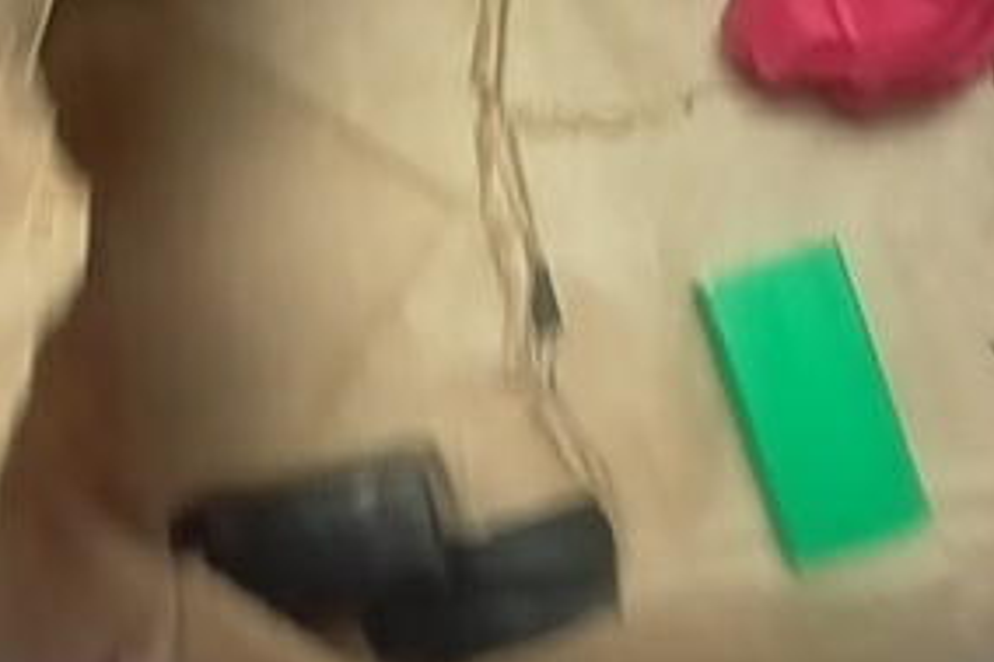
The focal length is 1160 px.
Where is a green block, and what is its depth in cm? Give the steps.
Pixel: (789, 323)
Edge pixels: (767, 263), (862, 549)
Apparent size = √((862 - 767)² + (549 - 263)²) = 301 px
Real size ≈ 6.0 cm
Distance from the camera = focal length × real size / apparent size = 1160 × 6.0 / 301 = 23.1 cm
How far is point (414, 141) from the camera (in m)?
0.24
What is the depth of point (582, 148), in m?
0.24
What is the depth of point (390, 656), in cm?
22.9
